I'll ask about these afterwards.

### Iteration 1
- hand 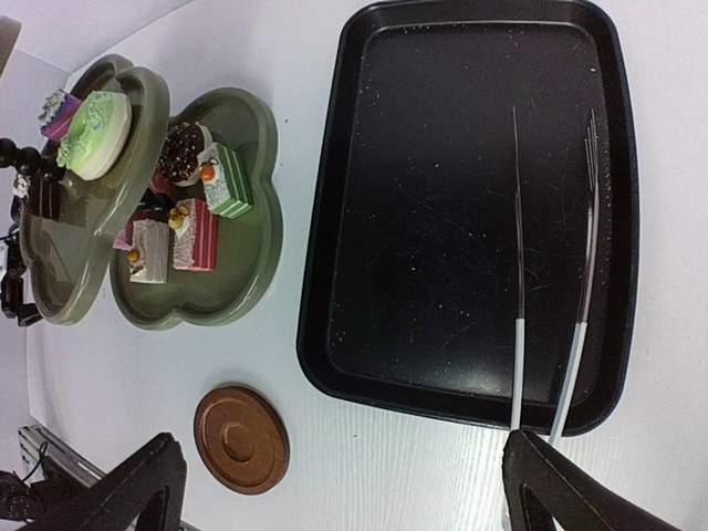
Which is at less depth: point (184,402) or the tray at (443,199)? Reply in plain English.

The tray at (443,199) sits closer.

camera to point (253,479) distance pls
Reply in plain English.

That's 31.3cm.

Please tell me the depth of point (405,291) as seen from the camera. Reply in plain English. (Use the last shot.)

The depth is 28.5cm.


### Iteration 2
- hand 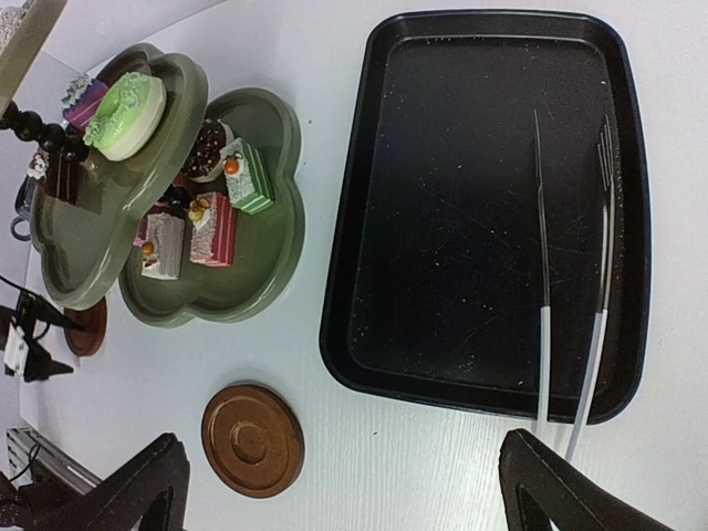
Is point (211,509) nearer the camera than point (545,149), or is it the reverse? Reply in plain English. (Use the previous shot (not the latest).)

The nearer one is point (545,149).


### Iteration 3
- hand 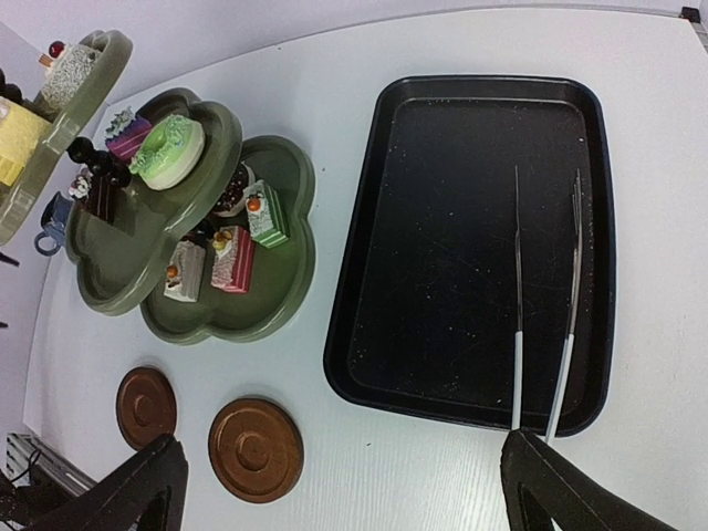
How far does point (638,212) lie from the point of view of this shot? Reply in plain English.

28.2cm or so.

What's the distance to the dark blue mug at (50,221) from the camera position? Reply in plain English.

It's roughly 49.4cm from the lens.

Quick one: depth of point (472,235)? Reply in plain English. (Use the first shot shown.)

Around 26.9cm.


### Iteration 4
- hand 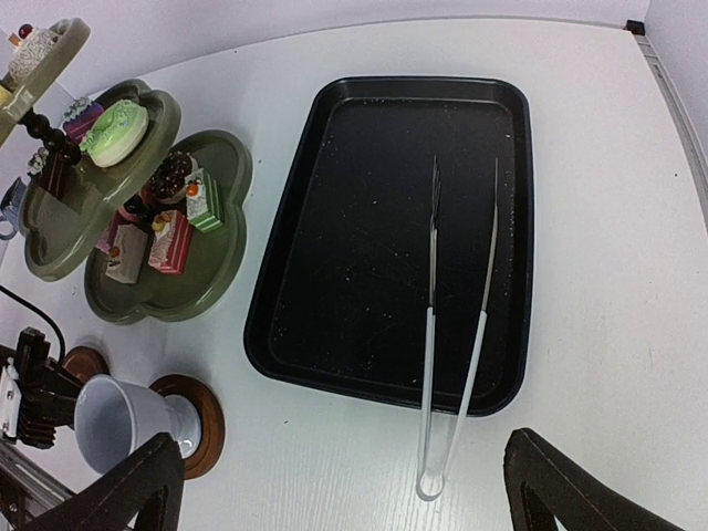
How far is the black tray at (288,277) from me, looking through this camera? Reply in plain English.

I'd estimate 36.8cm.

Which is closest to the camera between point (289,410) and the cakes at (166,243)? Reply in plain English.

Point (289,410).

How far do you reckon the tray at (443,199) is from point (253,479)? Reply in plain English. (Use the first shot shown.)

It's about 30.0cm.

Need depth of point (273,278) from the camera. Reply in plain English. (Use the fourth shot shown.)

I'd say 35.8cm.

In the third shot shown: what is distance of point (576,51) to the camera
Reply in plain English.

Somewhere near 35.0cm.

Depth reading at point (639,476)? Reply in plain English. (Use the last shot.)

Roughly 22.1cm.

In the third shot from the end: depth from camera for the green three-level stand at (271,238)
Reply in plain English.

The camera is 34.1cm from the green three-level stand at (271,238).

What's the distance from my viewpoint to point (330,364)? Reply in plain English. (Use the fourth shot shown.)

Roughly 32.7cm from the viewpoint.

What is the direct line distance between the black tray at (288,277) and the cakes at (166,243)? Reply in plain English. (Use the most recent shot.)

Estimated: 14.2cm.

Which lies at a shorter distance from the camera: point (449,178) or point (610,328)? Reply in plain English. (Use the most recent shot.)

Point (610,328) is closer to the camera.

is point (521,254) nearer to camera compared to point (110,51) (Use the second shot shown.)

Yes.

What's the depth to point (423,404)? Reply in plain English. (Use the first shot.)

Around 25.5cm.

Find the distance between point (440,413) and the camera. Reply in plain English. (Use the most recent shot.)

Approximately 27.2cm.

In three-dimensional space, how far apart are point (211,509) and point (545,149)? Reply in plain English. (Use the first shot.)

Somewhere around 47.2cm.

